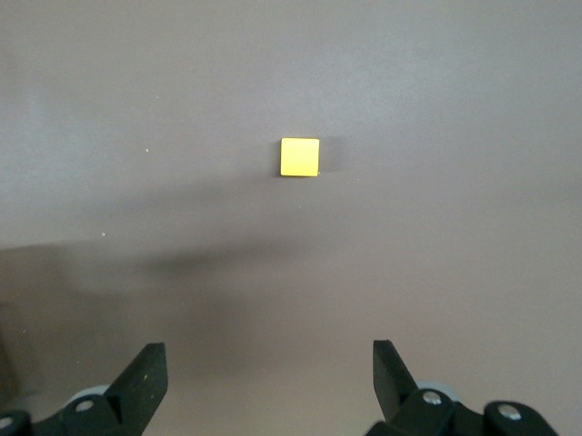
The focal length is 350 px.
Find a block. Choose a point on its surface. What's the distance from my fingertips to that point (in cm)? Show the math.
Where the fingertips would meet: at (270, 347), depth ≈ 16.4 cm
Block: at (300, 152), depth ≈ 47.3 cm
Ahead = object depth - fingertip depth = 47.3 - 16.4 = 30.9 cm
Right of the fingertips ≈ 2.1 cm
Down from the fingertips ≈ -15.0 cm
Straight-line distance = sqrt(ahead^2 + right^2 + down^2) = sqrt(30.9^2 + 2.1^2 + (-15.0)^2) = 34.4 cm
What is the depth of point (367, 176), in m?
0.52
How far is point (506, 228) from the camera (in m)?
0.54
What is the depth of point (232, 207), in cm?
53.7
